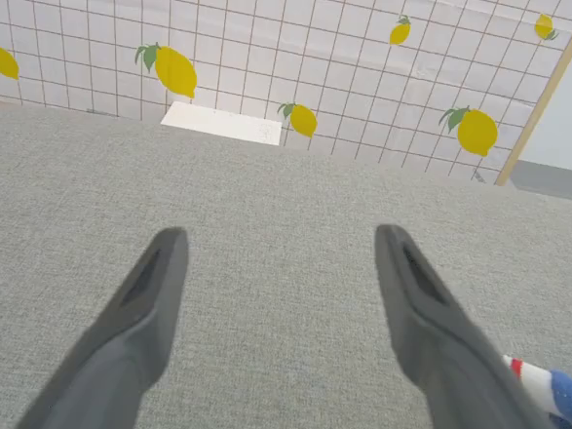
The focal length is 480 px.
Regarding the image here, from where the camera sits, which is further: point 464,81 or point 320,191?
point 464,81

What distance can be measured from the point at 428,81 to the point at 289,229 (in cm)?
66.8

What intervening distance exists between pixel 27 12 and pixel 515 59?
2.927ft

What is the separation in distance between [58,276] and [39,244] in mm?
32

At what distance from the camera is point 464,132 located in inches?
37.11

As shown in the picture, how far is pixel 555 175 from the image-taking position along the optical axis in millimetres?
1192

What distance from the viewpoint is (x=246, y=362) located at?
0.771 feet

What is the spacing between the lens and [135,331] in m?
0.079

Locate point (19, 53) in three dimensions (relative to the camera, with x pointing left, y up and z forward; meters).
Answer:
(0.520, 0.317, 0.886)

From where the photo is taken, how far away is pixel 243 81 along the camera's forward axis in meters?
0.901

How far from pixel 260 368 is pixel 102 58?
82.6cm

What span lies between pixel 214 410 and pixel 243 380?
20 millimetres

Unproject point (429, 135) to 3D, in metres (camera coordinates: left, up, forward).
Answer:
(-0.282, 0.160, 0.949)

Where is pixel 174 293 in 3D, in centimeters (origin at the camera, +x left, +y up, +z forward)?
(2.2, -1.6, 9.4)

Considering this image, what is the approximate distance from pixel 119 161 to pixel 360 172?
0.202 meters

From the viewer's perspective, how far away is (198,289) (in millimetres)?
265

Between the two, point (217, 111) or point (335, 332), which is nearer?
point (335, 332)

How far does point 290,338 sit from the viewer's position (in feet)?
0.821

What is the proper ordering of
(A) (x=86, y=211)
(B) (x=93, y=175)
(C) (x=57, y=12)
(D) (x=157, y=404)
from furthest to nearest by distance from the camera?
(C) (x=57, y=12) → (B) (x=93, y=175) → (A) (x=86, y=211) → (D) (x=157, y=404)

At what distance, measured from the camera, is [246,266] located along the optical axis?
11.28 inches

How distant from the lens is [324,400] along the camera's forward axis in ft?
0.742

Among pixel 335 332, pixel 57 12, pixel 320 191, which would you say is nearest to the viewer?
pixel 335 332

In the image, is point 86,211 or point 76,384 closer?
point 76,384
